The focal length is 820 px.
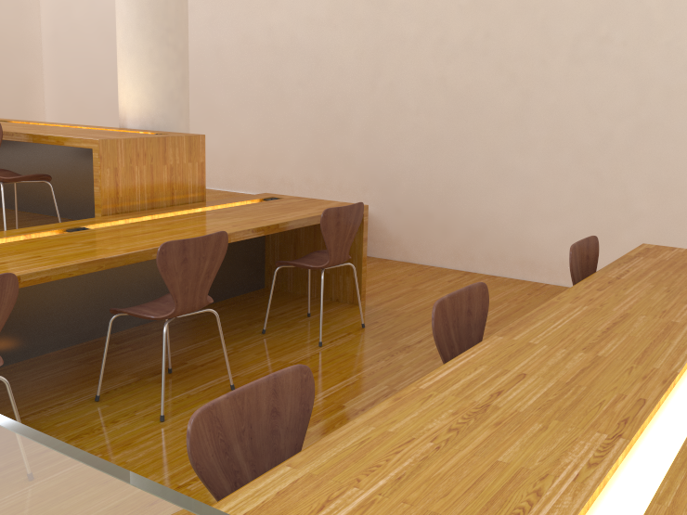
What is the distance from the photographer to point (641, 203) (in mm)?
5177

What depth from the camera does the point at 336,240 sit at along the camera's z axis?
13.7 feet

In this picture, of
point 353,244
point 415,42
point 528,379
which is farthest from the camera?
point 415,42

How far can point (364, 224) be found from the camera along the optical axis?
482 centimetres

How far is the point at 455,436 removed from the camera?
64.7 inches

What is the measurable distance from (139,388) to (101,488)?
248cm

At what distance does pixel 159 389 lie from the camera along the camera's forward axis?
11.6 feet

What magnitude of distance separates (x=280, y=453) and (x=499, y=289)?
3848 mm

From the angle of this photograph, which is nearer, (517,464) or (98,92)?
(517,464)

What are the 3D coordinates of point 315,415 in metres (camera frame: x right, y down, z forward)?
(-0.11, 0.63, 3.28)

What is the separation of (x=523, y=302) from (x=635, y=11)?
6.34ft

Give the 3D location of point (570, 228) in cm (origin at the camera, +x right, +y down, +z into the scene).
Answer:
(153, -19, 546)

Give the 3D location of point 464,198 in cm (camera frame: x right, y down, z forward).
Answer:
(87, -42, 585)

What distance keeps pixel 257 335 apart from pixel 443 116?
239 centimetres

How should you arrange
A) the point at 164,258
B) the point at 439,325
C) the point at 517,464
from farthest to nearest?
the point at 164,258 → the point at 439,325 → the point at 517,464

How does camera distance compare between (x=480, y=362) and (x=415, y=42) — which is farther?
(x=415, y=42)

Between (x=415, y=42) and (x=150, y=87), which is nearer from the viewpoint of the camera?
(x=150, y=87)

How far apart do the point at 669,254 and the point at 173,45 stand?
313cm

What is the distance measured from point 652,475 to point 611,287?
1.49 m

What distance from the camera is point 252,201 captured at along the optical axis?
16.1ft

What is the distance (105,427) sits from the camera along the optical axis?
3.14 m

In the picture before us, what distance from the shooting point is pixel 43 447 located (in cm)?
120

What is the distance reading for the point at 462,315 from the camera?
249 centimetres
